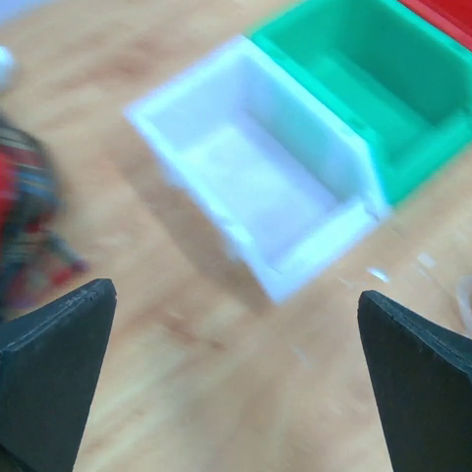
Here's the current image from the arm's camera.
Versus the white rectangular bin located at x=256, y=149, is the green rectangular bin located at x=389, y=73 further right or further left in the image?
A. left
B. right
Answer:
B. right
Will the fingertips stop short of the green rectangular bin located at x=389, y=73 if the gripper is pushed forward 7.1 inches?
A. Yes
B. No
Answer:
A. Yes
